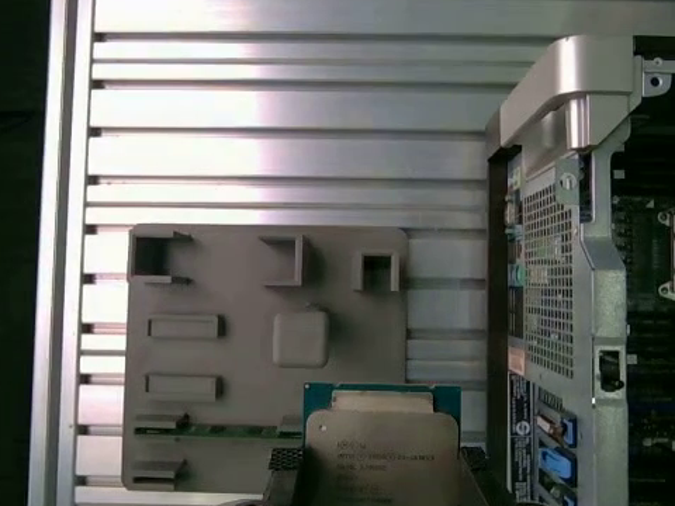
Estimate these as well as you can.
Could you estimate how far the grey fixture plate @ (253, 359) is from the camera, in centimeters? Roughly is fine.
I'd say 43 cm.

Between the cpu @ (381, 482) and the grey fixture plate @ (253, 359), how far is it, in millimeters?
About 294 mm apart.

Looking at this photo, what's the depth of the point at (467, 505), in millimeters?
137 mm from the camera.

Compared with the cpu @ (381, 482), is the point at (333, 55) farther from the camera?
Yes.

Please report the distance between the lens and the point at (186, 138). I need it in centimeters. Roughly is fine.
The point at (186, 138) sits about 46 cm away.

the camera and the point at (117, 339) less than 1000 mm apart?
Yes.

